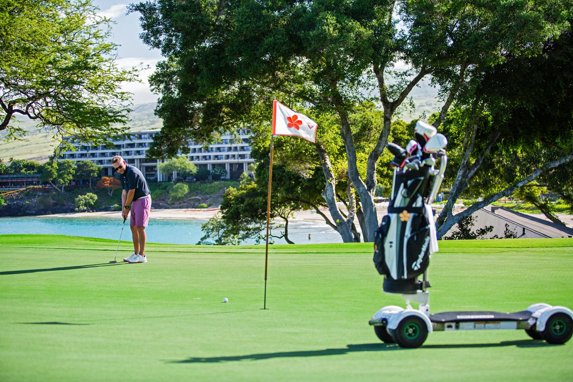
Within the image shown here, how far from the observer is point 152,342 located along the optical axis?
16.3ft

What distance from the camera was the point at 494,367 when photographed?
13.8 feet

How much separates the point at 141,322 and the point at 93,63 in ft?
74.7

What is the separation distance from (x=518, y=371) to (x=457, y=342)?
105 cm

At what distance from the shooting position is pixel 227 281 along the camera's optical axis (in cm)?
864

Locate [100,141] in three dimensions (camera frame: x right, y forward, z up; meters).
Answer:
(-9.30, 27.31, 2.48)

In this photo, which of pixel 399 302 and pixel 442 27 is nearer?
pixel 399 302

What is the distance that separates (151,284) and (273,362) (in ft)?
14.5

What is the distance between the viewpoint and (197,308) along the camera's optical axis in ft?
21.6

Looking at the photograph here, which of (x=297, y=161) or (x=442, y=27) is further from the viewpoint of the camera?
(x=297, y=161)

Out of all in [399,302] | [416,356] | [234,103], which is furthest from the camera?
[234,103]

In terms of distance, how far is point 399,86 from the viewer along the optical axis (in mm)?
22359

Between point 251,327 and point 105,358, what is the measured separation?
1649 mm

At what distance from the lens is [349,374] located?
402cm

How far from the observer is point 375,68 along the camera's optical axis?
2156 centimetres

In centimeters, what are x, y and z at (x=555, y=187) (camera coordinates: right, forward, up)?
(1686, 3412, 19)

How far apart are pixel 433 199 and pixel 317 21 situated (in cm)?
1485

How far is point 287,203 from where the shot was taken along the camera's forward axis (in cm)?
3725

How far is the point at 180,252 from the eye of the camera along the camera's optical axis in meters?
14.0

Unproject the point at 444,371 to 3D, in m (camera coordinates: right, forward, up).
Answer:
(1.19, 4.11, -1.36)

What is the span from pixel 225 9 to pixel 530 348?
809 inches

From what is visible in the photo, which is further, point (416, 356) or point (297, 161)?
point (297, 161)

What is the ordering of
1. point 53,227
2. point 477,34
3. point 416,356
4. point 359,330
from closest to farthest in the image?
point 416,356
point 359,330
point 477,34
point 53,227
